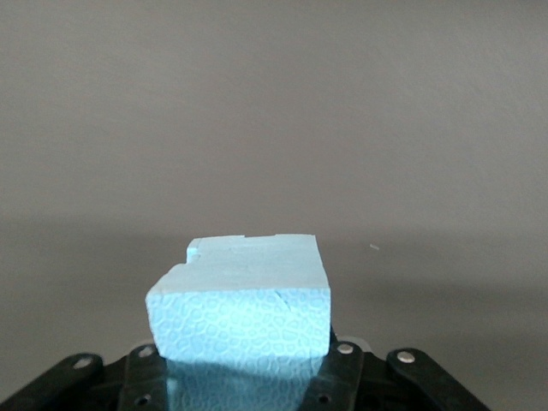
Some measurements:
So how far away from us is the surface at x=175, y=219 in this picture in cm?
34.3 cm
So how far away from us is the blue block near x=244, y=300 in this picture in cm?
10.6 cm
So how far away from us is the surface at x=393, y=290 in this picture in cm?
35.6 cm
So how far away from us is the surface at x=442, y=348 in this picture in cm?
36.8 cm
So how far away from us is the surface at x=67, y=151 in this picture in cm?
33.1 cm
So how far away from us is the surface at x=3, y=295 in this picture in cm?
35.9 cm
